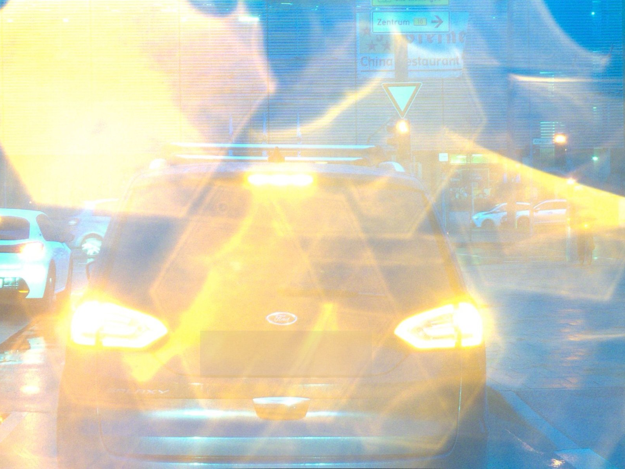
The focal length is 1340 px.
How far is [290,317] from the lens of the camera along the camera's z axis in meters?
5.12

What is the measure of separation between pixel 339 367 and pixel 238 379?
0.39 m

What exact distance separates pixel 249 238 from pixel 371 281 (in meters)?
0.49

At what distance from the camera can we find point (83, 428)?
5141mm

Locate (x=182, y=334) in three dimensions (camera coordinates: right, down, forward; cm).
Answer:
(-50, 38, 518)

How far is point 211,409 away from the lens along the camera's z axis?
5.08 metres

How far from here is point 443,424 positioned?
5170mm

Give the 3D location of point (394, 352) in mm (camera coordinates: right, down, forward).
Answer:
(318, 454, 5182)

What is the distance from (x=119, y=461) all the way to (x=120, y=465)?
0.07 feet

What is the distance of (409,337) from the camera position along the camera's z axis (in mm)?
5168

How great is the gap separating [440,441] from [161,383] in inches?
42.9

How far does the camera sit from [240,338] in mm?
5083

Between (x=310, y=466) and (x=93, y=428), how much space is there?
847 millimetres

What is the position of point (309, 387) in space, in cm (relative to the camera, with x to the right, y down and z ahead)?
(-1, 58, 509)

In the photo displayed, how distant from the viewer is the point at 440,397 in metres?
5.10

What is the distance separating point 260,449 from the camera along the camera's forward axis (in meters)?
5.06

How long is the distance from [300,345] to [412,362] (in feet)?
1.43

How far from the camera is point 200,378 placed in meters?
5.07
